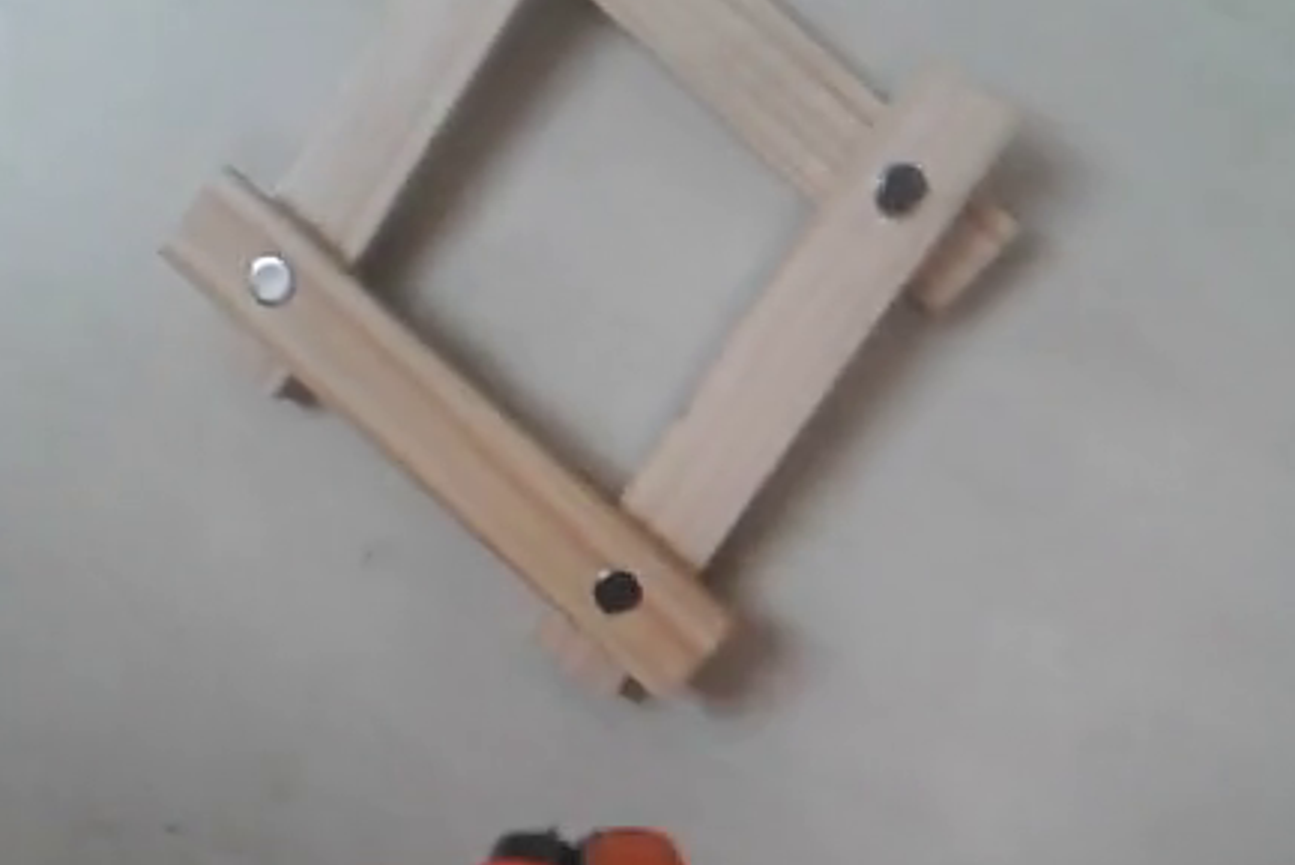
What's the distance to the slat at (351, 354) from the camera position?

23.6 cm

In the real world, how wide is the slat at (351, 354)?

1.7 cm

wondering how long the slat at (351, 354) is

10.9 cm

